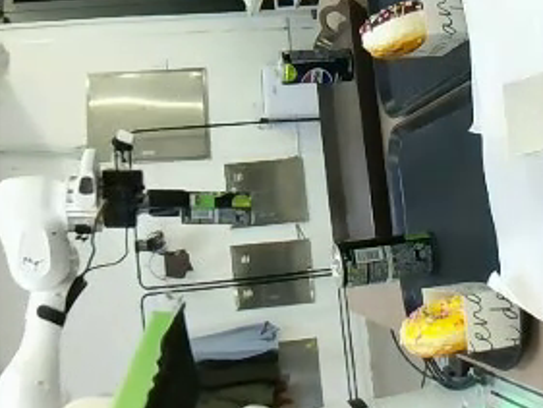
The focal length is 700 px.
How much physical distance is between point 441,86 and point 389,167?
0.710ft

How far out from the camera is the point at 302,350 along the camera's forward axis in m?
3.357

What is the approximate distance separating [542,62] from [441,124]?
274mm

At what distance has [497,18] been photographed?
0.476 m

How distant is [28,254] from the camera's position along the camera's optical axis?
101.1 centimetres

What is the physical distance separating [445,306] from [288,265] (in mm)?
2800

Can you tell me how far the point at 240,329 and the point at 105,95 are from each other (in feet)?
4.551

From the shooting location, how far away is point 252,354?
3.272 meters

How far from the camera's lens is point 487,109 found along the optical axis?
497mm

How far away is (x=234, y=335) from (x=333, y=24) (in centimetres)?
239.3

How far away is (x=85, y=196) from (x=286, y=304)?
243.2 cm

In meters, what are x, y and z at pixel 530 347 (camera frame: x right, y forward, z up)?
(0.216, 0.562, -0.126)

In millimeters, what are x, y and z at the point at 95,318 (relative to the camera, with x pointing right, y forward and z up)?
(-857, 3318, -562)

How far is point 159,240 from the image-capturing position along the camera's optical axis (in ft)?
11.035

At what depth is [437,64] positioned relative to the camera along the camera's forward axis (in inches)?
27.80

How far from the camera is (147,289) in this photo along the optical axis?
335.2cm

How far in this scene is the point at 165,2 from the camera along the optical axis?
13.421ft

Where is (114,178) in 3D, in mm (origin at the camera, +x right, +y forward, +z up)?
(-238, 1048, 35)
